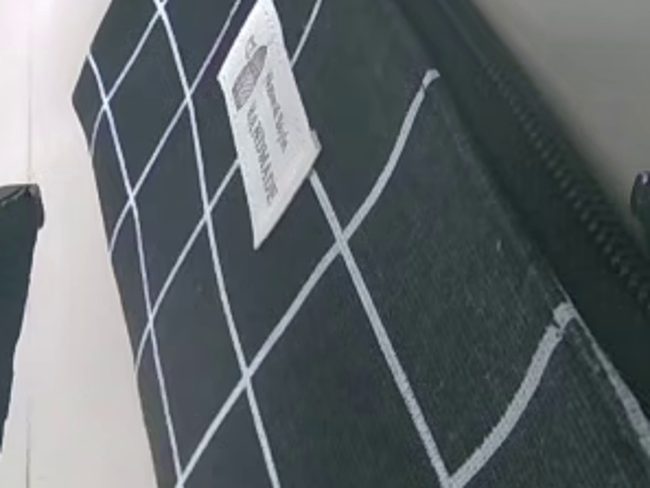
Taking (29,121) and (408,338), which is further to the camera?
(29,121)

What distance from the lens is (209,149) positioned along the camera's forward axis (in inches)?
7.78

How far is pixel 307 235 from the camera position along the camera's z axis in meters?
0.15

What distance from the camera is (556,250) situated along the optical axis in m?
0.10

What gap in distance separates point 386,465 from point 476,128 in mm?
49

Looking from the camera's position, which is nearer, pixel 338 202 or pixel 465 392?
pixel 465 392

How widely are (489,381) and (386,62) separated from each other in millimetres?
55

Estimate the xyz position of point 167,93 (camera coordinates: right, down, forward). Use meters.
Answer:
(-0.041, -0.040, 0.223)

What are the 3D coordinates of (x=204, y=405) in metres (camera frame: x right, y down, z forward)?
(-0.025, 0.033, 0.180)

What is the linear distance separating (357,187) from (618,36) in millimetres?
45

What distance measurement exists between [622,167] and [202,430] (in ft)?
0.34

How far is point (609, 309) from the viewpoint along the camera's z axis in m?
0.10

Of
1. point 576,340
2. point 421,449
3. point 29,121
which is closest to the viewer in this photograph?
point 576,340

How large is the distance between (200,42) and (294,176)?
0.216ft

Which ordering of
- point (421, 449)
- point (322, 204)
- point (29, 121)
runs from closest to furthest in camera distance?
point (421, 449) → point (322, 204) → point (29, 121)

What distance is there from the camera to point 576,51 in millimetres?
123

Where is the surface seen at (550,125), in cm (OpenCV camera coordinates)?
(2.9, -1.5, 11.2)

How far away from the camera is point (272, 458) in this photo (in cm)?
15.5

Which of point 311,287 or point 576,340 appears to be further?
point 311,287

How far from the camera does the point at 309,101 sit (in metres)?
0.16

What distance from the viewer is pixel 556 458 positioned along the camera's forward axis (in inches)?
3.94

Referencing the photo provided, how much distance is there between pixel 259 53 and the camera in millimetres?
182

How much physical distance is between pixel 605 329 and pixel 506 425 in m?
0.02
